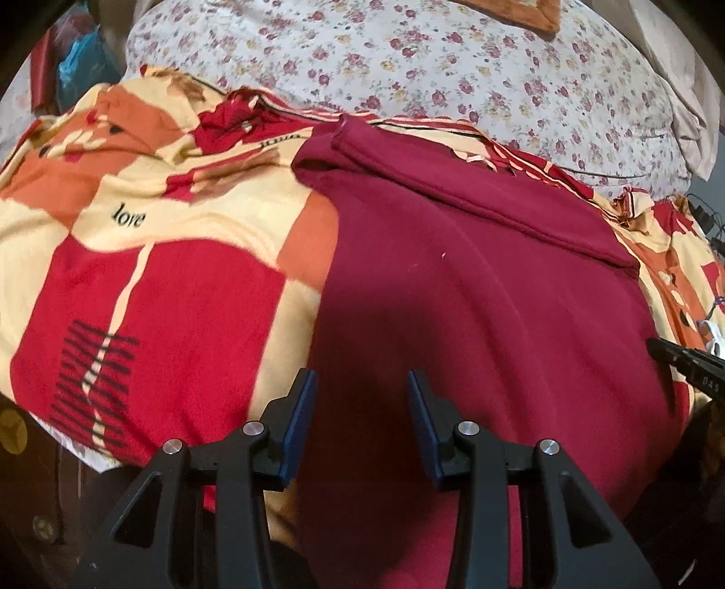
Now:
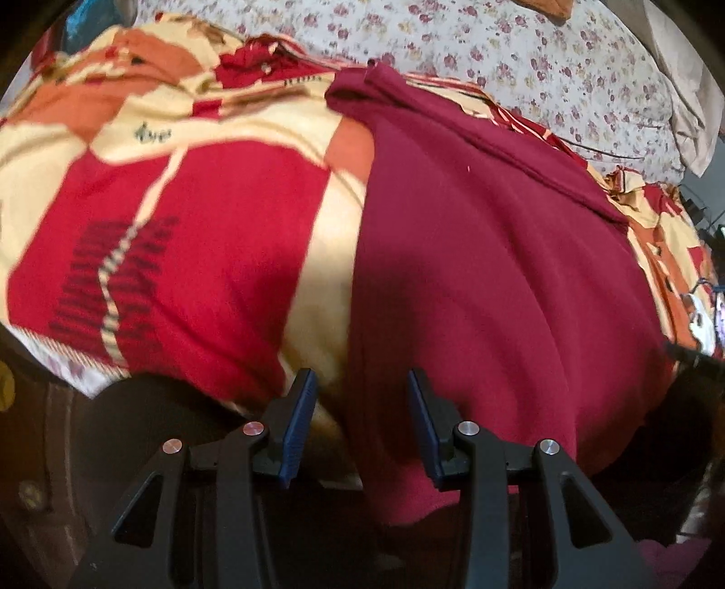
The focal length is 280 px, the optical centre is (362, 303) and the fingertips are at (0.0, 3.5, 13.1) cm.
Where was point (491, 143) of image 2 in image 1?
[478, 203]
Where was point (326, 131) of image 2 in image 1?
[287, 218]
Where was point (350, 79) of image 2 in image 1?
[318, 144]
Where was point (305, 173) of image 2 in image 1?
[258, 282]
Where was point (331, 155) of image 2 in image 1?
[287, 252]
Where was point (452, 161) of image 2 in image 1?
[426, 242]
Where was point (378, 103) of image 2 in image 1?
[348, 171]
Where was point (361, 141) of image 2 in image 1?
[324, 228]
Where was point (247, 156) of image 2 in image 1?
[204, 257]
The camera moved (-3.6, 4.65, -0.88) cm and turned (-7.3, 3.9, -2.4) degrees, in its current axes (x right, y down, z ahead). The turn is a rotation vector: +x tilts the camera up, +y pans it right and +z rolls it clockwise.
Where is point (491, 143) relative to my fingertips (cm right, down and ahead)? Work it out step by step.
Same point in image 1: (478, 203)
Lens distortion: too large to triangulate
Estimated depth ≈ 22.4 cm
Right of the camera ≈ 12.8 cm
Down from the camera ≈ -16.0 cm
From the fingertips = (right, down, depth) − fingertips = (12.8, -16.0, 22.4) − (0.0, 3.5, 13.1) = (12.8, -19.5, 9.3) cm
Would the fingertips close on that exact spot? no
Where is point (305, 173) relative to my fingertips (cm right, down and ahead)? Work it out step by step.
Same point in image 1: (258, 282)
Lens distortion: small
Corrected for the turn = (258, 282) rotated by (7.3, -3.9, 2.4) degrees = (235, 239)
Disparity in x = 235 − 305 = -70 px
Pixels from centre = 235 − 362 = -127 px
Depth = (focal length × move right − pixels from centre × move ahead) ÷ disparity = (280 × (-3.6) − (-127) × (-0.88)) ÷ (-70) = (-1008 − 111.76) ÷ (-70) = -1119.76 ÷ (-70) = 16.0 cm
Right of the camera ≈ -3.6 cm
Down from the camera ≈ -8.2 cm
From the fingertips = (right, down, depth) − fingertips = (-3.6, -8.2, 16.0) − (0.0, 3.5, 13.1) = (-3.6, -11.7, 2.9) cm
Would the fingertips close on that exact spot? no
